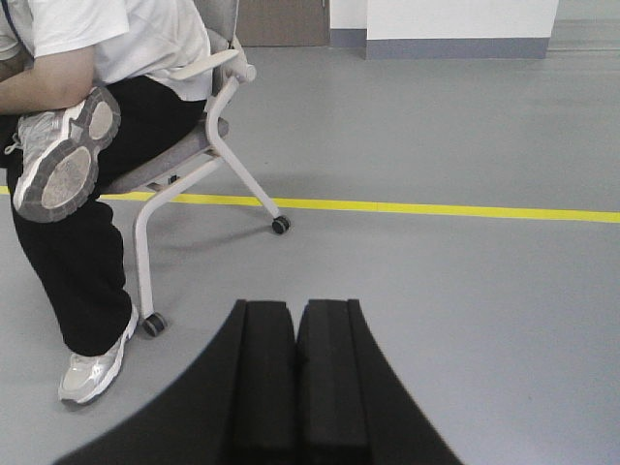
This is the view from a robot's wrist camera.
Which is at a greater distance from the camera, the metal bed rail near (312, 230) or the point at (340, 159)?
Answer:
metal bed rail not found
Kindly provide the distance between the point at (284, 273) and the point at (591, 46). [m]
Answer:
2.39 m
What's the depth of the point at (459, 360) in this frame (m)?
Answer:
1.10 m
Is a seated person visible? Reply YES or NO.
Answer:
YES
